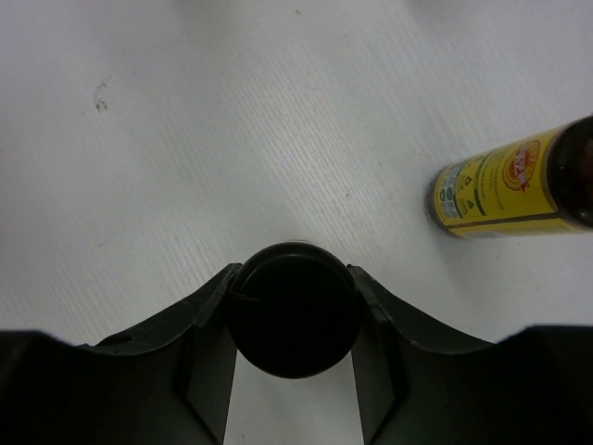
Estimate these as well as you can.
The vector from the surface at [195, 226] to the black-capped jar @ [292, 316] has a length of 12 cm.
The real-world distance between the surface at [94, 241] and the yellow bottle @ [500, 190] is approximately 21 cm.
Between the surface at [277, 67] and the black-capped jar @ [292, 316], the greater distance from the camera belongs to the surface at [277, 67].
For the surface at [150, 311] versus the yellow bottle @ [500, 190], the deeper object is the surface at [150, 311].
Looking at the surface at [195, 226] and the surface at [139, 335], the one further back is the surface at [195, 226].
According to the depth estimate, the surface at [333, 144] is 21 cm from the camera.
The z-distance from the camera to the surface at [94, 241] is 21 cm.
